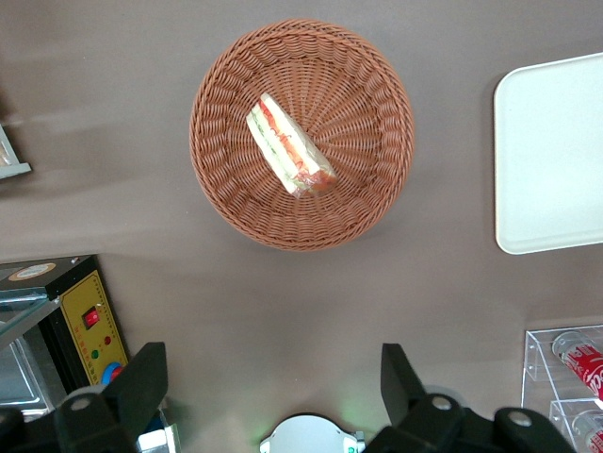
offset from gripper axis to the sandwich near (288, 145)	0.004 meters to the left, then 0.107 meters up
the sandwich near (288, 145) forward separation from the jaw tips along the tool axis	0.291 meters
